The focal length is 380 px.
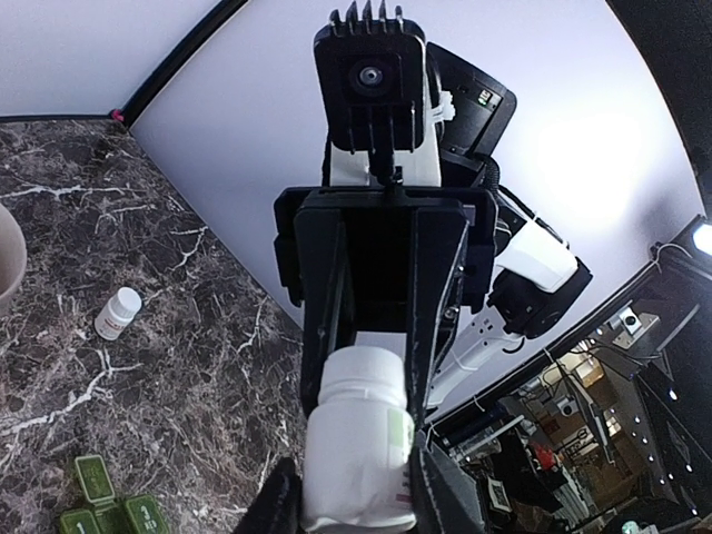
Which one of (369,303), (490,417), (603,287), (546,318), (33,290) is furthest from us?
(490,417)

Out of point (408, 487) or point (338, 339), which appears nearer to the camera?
point (408, 487)

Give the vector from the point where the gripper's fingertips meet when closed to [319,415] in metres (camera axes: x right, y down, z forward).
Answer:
(-0.009, -0.016, 0.002)

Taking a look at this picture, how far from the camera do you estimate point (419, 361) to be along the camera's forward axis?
0.365 feet

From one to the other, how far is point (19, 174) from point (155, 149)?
0.40 metres

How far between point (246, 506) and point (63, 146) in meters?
0.56

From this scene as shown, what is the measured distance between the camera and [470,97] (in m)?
0.19

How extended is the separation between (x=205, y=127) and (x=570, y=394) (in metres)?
1.10

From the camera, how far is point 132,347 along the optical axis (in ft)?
1.24

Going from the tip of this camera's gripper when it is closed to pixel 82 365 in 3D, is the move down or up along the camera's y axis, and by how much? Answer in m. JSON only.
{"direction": "down", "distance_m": 0.041}

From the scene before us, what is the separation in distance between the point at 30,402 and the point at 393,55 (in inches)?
14.12

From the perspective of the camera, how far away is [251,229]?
0.76 m

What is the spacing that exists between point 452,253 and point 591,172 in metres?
0.73

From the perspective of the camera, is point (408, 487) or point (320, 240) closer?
point (408, 487)

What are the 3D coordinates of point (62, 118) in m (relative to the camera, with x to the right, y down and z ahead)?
(-0.468, -0.248, 0.474)

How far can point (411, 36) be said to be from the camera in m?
0.10

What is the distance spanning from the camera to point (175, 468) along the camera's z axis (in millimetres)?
319

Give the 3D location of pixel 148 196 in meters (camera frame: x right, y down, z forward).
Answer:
(-0.336, -0.123, 0.580)

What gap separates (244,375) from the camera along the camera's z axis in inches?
20.11

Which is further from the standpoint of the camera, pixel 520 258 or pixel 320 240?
pixel 520 258

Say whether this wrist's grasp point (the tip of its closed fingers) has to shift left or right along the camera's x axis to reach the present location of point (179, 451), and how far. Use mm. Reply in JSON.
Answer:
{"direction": "left", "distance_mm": 176}

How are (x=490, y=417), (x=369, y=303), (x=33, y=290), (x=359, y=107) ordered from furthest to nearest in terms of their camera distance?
(x=490, y=417) > (x=33, y=290) > (x=369, y=303) > (x=359, y=107)

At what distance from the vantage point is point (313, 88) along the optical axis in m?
0.67

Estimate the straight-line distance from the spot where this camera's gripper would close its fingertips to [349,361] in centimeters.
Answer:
3.1

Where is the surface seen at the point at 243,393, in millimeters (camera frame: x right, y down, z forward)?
(-140, 167, 484)

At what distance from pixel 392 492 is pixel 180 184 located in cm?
78.8

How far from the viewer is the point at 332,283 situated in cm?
13.2
